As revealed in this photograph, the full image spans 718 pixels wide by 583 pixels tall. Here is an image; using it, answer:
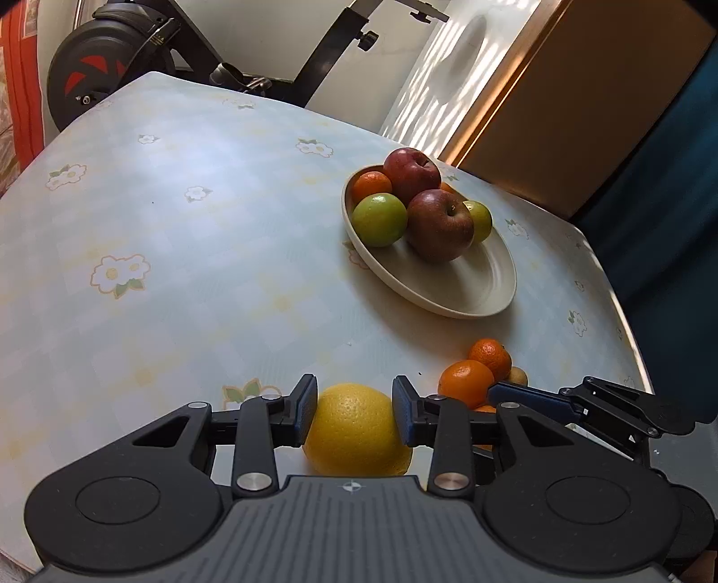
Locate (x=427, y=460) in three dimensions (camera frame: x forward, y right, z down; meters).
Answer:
(0.200, 0.049, 0.104)

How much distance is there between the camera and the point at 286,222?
27.9cm

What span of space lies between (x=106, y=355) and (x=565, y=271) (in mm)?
560

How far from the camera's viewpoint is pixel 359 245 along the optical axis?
0.853 feet

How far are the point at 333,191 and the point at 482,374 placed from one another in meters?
0.224

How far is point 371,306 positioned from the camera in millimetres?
263

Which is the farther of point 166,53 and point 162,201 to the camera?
point 166,53

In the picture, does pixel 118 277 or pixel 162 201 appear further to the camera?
pixel 162 201

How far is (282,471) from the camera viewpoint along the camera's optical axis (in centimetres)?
17.1

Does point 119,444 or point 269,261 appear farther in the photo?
point 269,261

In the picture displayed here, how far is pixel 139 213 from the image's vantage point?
0.740ft

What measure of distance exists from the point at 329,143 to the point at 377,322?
9.96 inches

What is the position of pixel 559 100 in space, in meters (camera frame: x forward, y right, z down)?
(0.396, 0.337, -0.332)

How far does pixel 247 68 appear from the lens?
0.838 meters

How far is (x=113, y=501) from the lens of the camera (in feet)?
0.146

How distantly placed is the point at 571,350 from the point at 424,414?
0.335 meters

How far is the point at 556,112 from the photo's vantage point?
41.5cm
